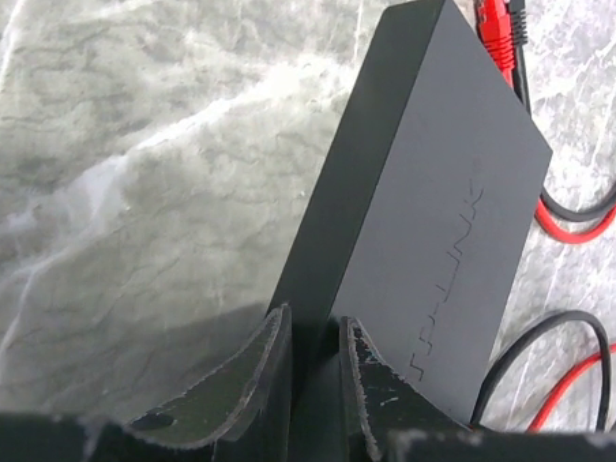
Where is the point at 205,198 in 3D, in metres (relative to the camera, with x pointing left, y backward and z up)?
(0.027, -0.145, 0.008)

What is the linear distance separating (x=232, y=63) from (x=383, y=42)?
5.4cm

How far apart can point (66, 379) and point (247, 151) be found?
7.4 centimetres

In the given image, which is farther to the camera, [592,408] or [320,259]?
[592,408]

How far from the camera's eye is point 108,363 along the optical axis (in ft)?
0.430

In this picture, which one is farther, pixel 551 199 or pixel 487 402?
pixel 551 199

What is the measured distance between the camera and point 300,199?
0.167m

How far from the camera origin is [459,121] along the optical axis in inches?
6.58

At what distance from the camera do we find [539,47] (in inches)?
10.30

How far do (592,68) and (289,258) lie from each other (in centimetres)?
24.8

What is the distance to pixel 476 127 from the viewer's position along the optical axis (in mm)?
174

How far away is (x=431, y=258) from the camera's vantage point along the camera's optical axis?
16.7 centimetres

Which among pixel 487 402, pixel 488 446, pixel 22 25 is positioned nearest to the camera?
pixel 488 446

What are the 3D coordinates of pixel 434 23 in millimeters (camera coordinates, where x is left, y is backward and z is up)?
(-37, -157, 60)

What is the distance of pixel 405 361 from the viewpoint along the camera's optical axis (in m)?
0.167

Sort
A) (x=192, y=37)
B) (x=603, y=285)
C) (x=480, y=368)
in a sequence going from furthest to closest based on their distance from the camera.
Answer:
(x=603, y=285)
(x=480, y=368)
(x=192, y=37)

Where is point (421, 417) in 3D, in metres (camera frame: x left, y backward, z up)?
(-0.017, -0.079, -0.029)

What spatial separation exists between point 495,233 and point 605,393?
276mm

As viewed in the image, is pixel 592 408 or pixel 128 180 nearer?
pixel 128 180

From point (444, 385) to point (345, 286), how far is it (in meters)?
0.070

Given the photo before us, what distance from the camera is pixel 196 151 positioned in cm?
14.2

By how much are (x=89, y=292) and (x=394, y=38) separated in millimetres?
116

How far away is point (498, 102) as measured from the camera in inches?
7.16
